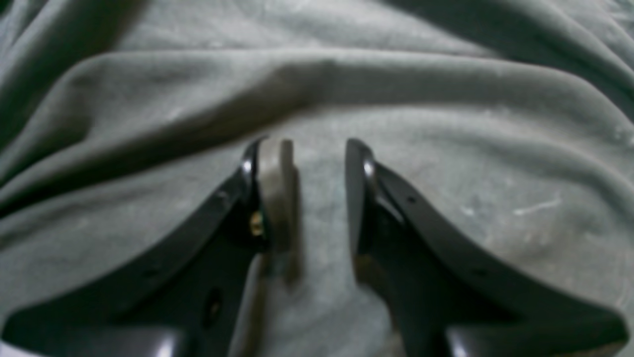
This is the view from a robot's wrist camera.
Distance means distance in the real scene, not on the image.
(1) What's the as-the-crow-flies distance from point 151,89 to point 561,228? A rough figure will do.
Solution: 8 inches
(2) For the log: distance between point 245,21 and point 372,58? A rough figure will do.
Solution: 3 inches
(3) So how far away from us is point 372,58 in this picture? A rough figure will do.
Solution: 5 inches
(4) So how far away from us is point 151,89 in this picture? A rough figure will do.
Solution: 5 inches
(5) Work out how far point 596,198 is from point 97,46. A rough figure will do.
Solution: 11 inches
